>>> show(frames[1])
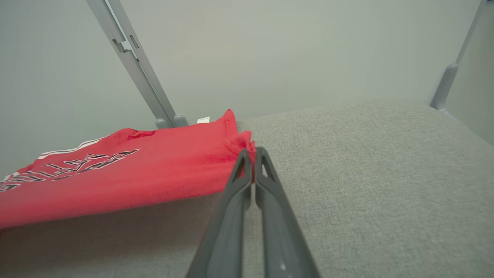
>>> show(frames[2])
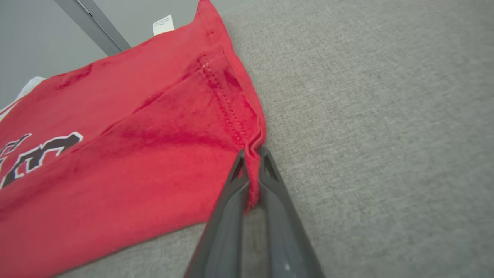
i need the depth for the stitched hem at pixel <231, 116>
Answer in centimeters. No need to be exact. ~10 cm
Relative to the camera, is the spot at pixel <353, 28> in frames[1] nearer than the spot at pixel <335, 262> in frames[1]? no
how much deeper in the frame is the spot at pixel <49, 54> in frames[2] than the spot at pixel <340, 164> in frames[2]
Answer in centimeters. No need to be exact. ~41 cm
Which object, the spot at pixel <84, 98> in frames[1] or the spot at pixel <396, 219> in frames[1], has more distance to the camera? the spot at pixel <84, 98> in frames[1]
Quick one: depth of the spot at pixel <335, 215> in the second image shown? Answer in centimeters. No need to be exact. ~8 cm
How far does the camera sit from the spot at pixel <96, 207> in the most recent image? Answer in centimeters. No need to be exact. ~10 cm
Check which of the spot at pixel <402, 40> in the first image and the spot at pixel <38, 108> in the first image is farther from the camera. the spot at pixel <38, 108> in the first image
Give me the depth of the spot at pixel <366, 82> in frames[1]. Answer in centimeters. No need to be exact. ~61 cm
